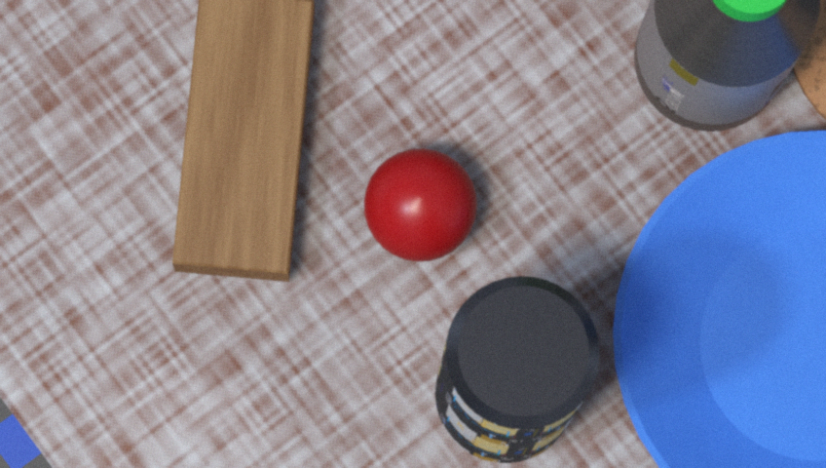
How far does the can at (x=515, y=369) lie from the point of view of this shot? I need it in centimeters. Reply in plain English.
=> Looking through the camera, the can at (x=515, y=369) is about 117 cm away.
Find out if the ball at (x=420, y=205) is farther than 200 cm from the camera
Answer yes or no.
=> no
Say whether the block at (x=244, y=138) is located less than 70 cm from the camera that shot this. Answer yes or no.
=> no
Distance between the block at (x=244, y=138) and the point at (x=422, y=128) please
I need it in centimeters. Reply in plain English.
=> The straight-line distance between the block at (x=244, y=138) and the point at (x=422, y=128) is 7 cm.
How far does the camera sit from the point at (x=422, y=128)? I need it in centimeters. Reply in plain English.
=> Seen from the camera, the point at (x=422, y=128) lies at a depth of 132 cm.
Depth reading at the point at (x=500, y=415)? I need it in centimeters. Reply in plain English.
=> The point at (x=500, y=415) has a depth from the camera of 117 cm.
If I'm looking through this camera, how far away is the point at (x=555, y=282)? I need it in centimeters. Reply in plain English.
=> The camera's distance to the point at (x=555, y=282) comes out to 131 cm.
